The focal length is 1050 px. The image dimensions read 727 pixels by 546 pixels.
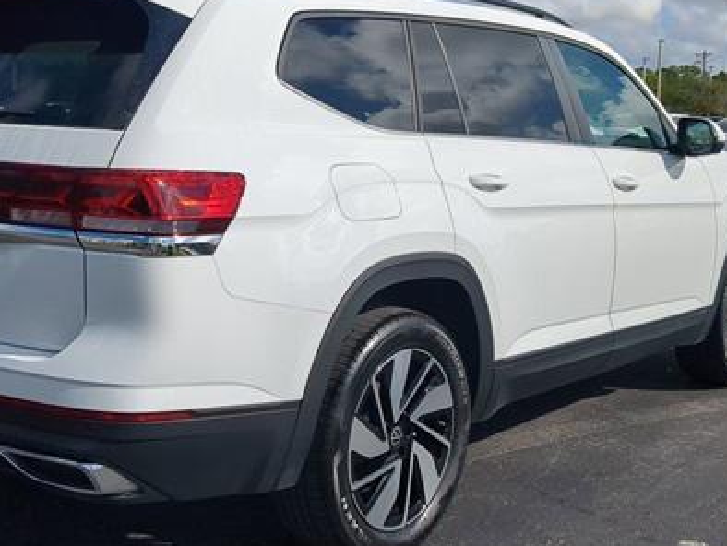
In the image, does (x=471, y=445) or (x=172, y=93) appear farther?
(x=471, y=445)

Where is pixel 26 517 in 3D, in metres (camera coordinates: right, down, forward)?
(-1.16, 0.84, 3.56)

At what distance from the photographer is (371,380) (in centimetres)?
310

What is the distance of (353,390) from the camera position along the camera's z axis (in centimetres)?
301

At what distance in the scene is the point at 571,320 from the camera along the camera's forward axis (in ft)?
13.3

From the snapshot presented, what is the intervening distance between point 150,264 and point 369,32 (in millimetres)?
1233

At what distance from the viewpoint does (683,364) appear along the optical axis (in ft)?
18.3

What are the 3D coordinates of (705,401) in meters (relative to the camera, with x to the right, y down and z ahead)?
(1.71, 0.64, 5.34)

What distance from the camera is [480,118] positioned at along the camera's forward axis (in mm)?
3666

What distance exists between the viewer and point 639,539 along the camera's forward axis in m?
3.61

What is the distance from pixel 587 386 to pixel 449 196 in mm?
2501

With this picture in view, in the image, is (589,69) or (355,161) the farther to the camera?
(589,69)

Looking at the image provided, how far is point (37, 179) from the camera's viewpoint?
2.60m

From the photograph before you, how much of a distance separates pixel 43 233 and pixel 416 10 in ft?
5.27

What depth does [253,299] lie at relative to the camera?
270 cm

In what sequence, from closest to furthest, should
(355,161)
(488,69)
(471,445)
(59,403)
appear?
(59,403) < (355,161) < (488,69) < (471,445)

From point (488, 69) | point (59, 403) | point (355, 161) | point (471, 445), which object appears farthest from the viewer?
point (471, 445)

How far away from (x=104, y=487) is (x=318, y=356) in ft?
2.20

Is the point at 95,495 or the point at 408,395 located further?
the point at 408,395

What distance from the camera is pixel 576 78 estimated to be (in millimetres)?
4306

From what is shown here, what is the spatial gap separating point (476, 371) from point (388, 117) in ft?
3.15

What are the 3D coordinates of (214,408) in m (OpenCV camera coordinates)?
(-0.38, 0.35, 2.68)

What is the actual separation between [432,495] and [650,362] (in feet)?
10.1
